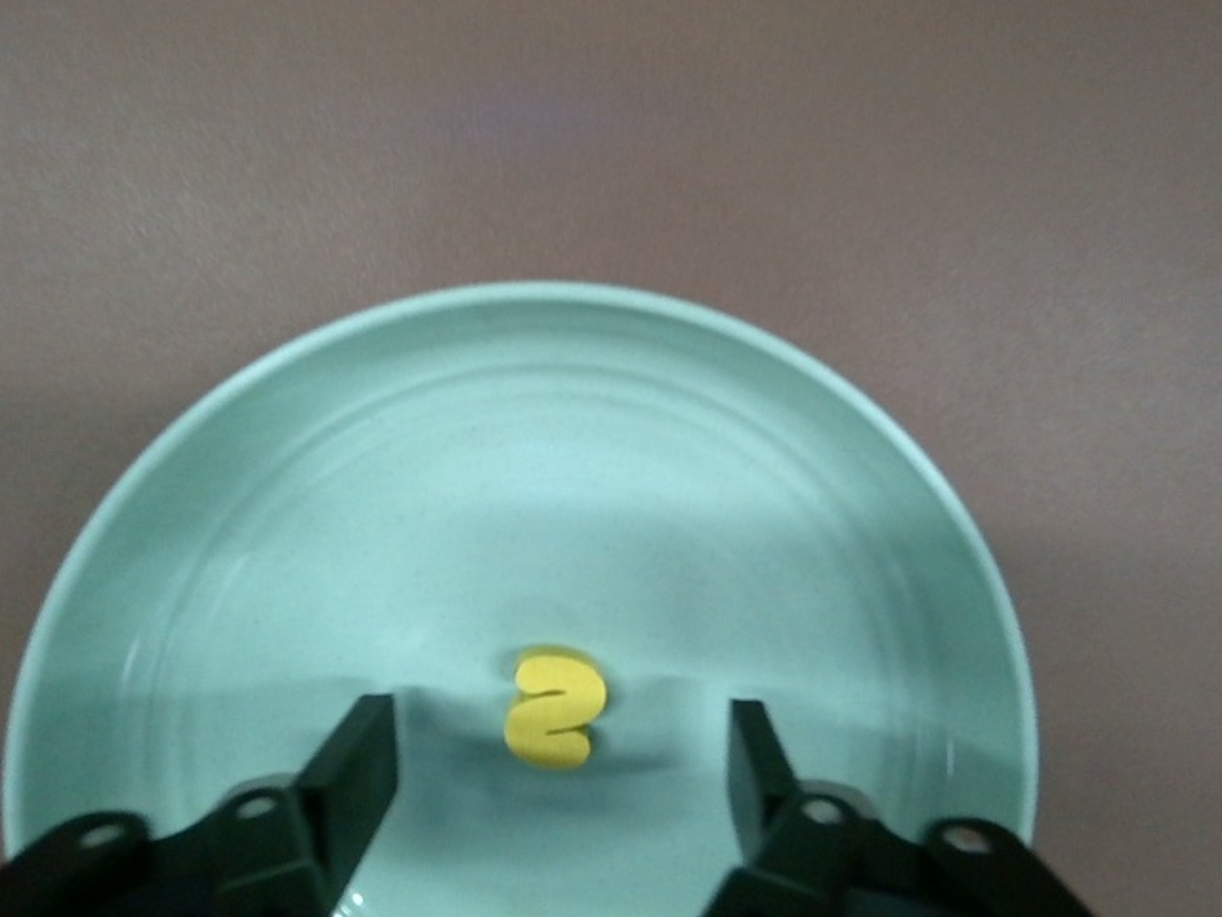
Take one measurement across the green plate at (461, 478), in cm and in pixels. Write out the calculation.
Physical size ≈ 17.9 cm
Edges: (48, 599), (1007, 599)
Size in pixels = 1007 - 48 = 959 px
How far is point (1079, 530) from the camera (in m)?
0.17
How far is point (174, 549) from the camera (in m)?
0.14
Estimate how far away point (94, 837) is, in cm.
10.1
